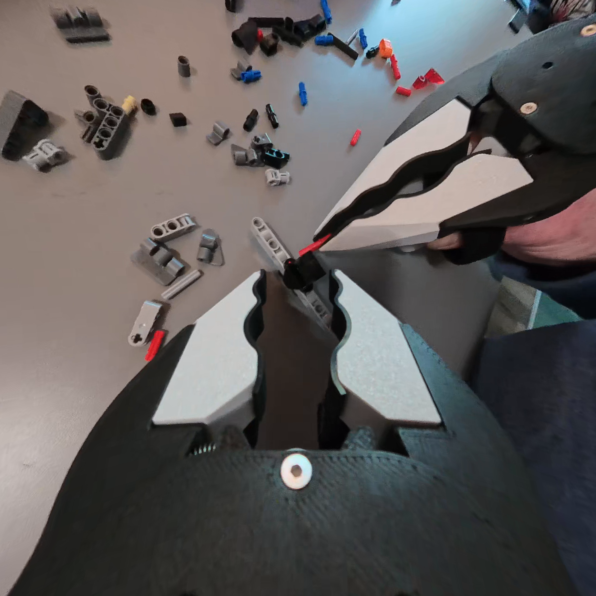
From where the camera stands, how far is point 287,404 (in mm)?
148

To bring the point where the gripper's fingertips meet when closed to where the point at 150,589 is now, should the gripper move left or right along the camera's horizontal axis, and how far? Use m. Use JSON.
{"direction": "left", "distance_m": 0.022}

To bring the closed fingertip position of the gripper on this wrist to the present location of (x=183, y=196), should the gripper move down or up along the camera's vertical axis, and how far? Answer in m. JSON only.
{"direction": "up", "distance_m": 0.046}

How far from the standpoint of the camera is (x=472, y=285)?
0.724 ft

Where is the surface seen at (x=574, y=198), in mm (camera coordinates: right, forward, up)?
(116, 105, 42)

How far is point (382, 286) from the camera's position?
18.8 centimetres

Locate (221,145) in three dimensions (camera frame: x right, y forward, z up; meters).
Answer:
(-0.051, 0.167, 0.102)

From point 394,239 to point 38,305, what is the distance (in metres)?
0.18

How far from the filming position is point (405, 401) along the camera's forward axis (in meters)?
0.07

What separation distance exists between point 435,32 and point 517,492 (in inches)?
16.56

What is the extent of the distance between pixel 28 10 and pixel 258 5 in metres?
0.15

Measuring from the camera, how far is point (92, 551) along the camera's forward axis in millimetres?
40

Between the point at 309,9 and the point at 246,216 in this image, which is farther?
the point at 309,9

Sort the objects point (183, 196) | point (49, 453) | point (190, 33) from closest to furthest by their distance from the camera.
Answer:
point (49, 453), point (183, 196), point (190, 33)

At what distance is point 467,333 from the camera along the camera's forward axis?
0.21 m

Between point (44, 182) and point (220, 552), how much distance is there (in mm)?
179

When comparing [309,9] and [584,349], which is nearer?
[584,349]

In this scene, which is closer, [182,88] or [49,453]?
[49,453]

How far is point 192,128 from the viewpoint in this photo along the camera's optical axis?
0.16 metres

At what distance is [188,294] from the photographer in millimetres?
142

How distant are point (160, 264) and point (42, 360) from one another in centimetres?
6.7

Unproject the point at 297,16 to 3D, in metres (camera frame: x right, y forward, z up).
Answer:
(0.000, 0.213, 0.240)

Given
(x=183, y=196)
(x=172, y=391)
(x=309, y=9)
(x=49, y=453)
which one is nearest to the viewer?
(x=172, y=391)

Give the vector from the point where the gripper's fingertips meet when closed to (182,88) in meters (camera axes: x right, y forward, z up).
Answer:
(-0.077, 0.014, 0.123)

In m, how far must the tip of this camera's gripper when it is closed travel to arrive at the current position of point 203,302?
0.06

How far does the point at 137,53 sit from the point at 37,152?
9.4 centimetres

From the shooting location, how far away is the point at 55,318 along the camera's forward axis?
12.0 cm
